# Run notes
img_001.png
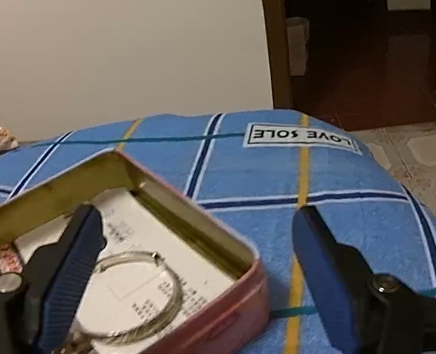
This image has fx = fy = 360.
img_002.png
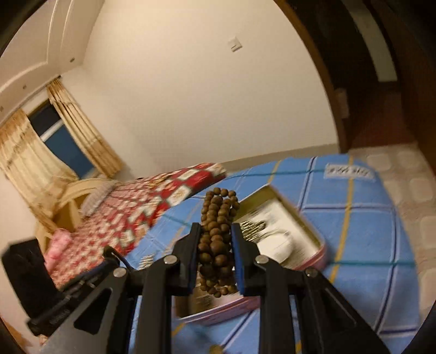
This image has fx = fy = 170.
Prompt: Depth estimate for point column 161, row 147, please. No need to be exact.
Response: 2087 mm

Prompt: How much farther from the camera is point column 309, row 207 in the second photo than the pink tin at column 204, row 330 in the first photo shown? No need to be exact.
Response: 77 mm

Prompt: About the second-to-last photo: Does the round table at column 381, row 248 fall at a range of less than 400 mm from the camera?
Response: yep

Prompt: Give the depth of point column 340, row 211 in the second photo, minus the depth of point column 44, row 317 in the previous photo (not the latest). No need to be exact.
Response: 107 mm

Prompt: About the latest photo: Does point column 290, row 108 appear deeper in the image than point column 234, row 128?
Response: nope

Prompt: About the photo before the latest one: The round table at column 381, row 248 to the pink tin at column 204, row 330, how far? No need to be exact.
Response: 109 mm

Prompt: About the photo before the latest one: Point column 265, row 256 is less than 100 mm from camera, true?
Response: nope

